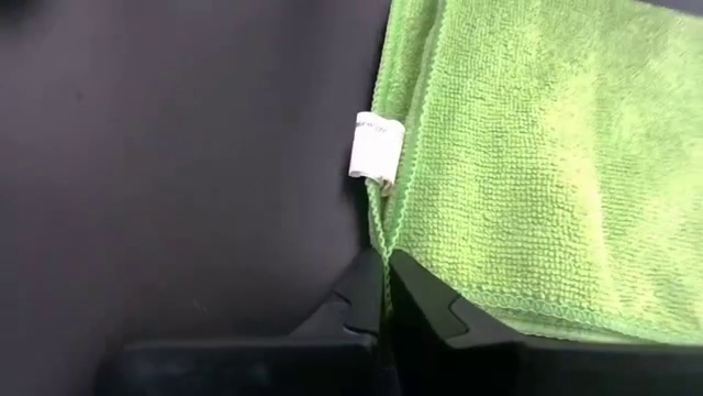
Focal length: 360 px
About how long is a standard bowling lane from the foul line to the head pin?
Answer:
About 18 metres (60 feet)
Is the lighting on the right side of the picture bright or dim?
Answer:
Bright, with a washed-out patch
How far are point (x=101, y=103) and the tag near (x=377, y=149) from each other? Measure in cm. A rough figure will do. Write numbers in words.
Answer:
nine centimetres
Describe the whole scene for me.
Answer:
A folded green cloth with a fuzzy, towel-like texture lies on a dark, plain surface, with a small white tag sticking out from its left edge. At the bottom of the view, the black fingers of a gripper meet at the cloth's corner.
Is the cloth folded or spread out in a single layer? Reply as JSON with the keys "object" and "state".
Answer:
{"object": "cloth", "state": "folded"}
